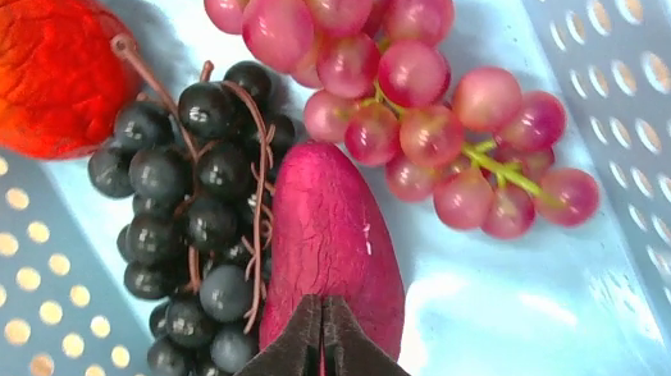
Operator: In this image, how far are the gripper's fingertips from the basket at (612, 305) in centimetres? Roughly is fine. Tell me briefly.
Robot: The basket at (612, 305) sits 11cm from the gripper's fingertips.
